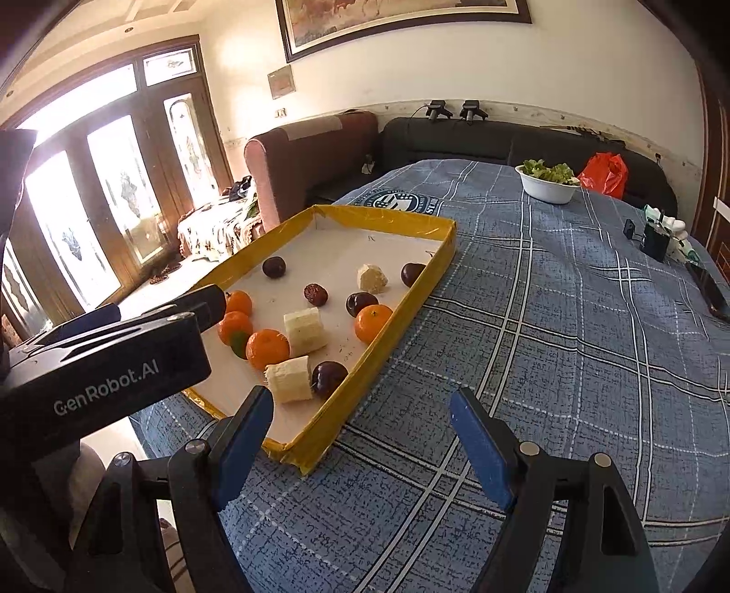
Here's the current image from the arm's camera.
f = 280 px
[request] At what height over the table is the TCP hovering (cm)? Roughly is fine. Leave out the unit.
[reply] 7
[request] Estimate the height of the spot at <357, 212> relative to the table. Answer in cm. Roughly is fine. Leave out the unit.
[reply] 4
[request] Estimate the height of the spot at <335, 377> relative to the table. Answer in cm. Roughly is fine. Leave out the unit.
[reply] 2
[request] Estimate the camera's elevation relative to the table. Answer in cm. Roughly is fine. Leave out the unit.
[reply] 18
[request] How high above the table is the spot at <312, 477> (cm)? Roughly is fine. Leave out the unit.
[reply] 0
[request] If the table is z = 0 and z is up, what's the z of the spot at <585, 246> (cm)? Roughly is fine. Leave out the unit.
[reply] 2
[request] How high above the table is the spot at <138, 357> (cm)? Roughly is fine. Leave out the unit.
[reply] 14
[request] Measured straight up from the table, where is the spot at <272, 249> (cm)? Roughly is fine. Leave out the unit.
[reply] 2
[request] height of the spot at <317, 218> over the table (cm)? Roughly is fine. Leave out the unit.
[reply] 3
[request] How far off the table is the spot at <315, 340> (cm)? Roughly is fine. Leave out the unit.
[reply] 2
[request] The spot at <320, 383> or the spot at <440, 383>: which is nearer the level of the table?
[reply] spot at <440, 383>
